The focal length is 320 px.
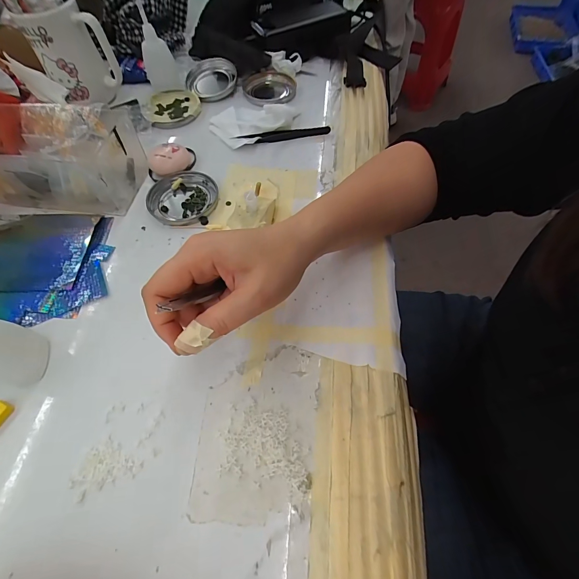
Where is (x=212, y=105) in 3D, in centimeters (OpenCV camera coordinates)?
(-11.3, -27.1, 46.8)

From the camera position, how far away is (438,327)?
0.44 meters

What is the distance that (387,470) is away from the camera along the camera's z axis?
22.3 centimetres

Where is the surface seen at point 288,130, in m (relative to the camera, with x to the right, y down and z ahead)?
(-0.002, -0.208, 0.417)

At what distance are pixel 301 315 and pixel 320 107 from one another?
1.088ft

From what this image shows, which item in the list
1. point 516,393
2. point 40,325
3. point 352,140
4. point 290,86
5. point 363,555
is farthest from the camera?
point 290,86

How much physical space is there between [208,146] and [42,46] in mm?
232

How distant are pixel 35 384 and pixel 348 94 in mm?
507

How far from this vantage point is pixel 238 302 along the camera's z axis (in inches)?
7.90

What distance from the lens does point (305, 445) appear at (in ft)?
0.78

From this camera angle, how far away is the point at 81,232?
1.116 ft

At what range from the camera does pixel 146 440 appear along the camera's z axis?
0.24 m

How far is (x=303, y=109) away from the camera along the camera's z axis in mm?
448

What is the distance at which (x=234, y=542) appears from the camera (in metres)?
0.21

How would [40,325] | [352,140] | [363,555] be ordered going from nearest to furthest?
[363,555] → [40,325] → [352,140]

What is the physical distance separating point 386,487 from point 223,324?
0.16 m

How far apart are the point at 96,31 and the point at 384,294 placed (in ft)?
1.59

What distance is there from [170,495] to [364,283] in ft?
0.77

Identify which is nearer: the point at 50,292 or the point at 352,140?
the point at 50,292

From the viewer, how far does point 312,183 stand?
1.249 ft

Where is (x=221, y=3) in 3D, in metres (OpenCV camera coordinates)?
(-0.119, -0.497, 0.554)

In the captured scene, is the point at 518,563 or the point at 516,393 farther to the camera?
the point at 518,563

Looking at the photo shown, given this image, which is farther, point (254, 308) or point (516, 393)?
point (516, 393)
